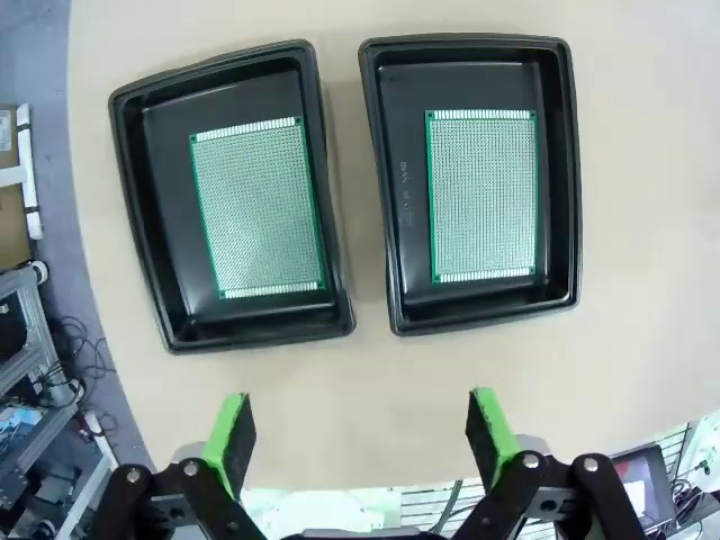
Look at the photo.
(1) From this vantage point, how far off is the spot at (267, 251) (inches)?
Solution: 10.9 inches.
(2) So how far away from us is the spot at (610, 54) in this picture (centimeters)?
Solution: It's 23.3 centimeters away.
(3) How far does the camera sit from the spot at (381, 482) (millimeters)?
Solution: 354 millimeters, roughly.
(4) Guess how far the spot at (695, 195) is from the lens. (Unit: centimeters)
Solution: Depth: 26.9 centimeters.
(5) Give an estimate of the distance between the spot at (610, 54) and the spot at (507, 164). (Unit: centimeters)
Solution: Around 13.0 centimeters.
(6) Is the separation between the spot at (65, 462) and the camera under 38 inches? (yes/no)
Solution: No.
